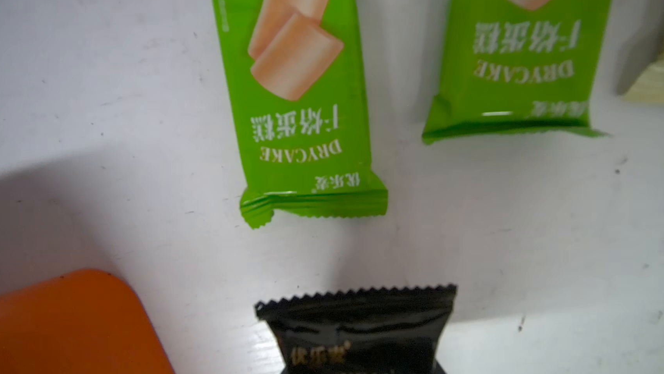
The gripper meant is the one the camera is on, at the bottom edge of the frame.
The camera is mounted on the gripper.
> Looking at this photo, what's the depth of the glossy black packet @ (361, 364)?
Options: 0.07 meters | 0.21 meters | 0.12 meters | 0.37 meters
0.07 meters
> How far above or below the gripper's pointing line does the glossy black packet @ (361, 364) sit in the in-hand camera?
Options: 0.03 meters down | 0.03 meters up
0.03 meters up
